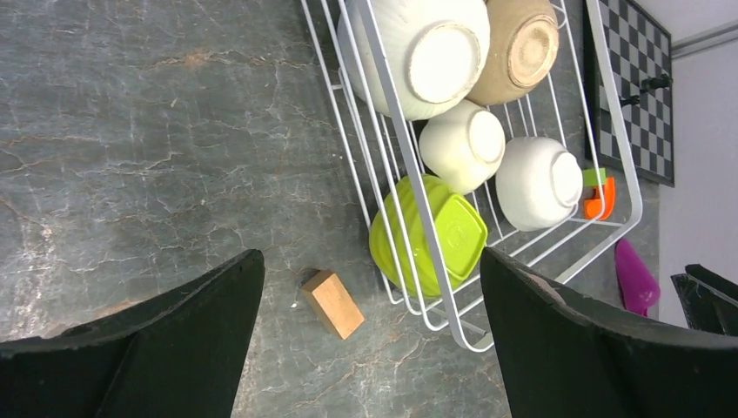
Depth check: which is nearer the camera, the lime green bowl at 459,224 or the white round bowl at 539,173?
The lime green bowl.

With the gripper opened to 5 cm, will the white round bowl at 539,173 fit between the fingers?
No.

